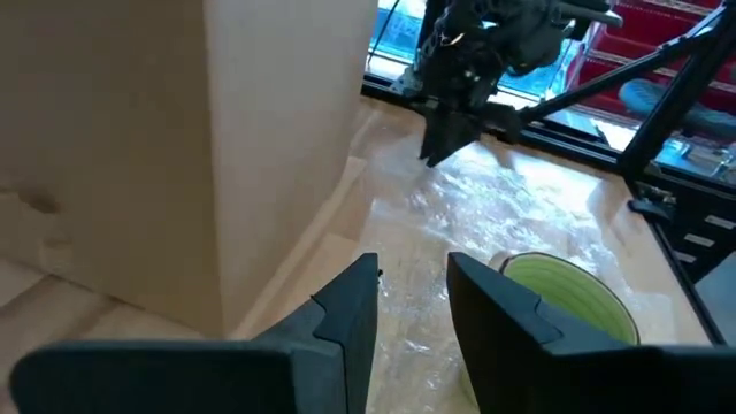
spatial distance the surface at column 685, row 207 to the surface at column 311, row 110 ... 71.6 centimeters
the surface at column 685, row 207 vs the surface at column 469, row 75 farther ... the surface at column 685, row 207
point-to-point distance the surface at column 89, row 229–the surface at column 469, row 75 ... 43.0 centimeters
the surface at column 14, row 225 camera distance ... 26.9 centimeters
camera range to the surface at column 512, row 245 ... 44.6 centimeters
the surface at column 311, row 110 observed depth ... 28.1 centimeters
